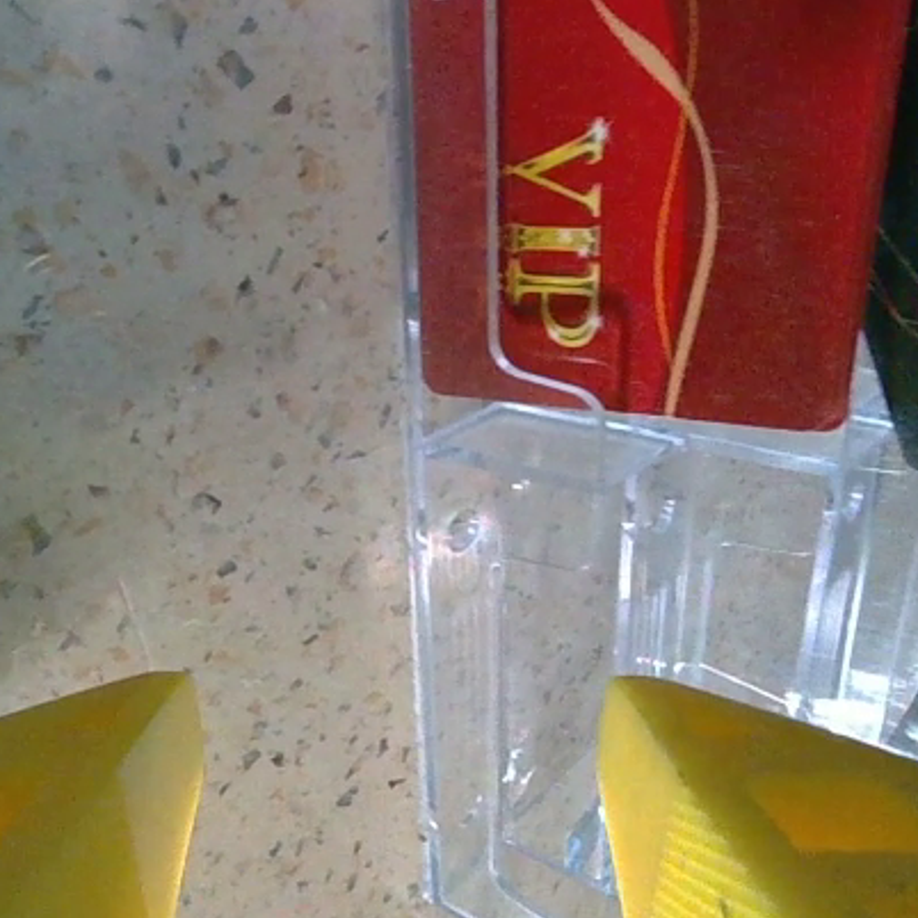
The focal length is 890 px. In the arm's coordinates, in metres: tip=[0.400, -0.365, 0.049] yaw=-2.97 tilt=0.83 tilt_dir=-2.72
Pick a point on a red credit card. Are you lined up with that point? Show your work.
Red credit card: at (656, 28)
Where the gripper would land if lowered vertically: (208, 602)
Gap right in the image ≈ 0.043 m
Gap up in the image ≈ 0.070 m
Image right, in the arm's axes = (cos(yaw), sin(yaw)) = (cos(-2.97), sin(-2.97)) = (-0.985, -0.171)
Image up, in the arm's axes = (-sin(yaw), cos(yaw)) = (0.171, -0.985)
Move = gap right × image right + gap up × image up = 0.043 × (-0.985, -0.171) + 0.070 × (0.171, -0.985) = (-0.030, -0.076) m
Goal = tip + move = (0.400, -0.365) + (-0.030, -0.076) = (0.370, -0.441) m
Distance to move = √((-0.030)² + (-0.076)²) = 0.082 m
Lined up (within 0.02 m)? 0.082 ≥ 0.02, so no
